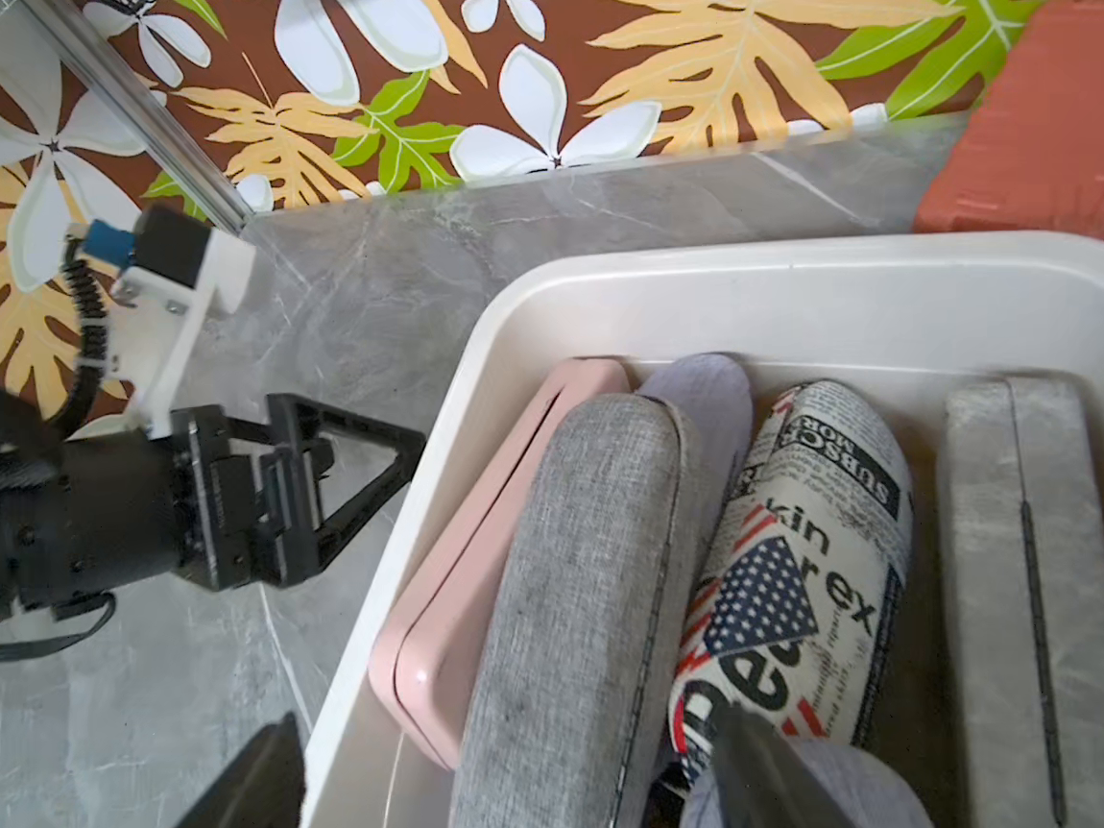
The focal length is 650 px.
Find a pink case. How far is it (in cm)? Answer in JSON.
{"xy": [428, 649], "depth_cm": 20.6}
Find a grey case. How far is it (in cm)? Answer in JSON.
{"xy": [1055, 778], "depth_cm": 15.5}
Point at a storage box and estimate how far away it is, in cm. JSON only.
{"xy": [895, 313], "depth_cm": 22.7}
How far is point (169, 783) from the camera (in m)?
0.44
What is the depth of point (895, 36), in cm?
44.9
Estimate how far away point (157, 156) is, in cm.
79.2
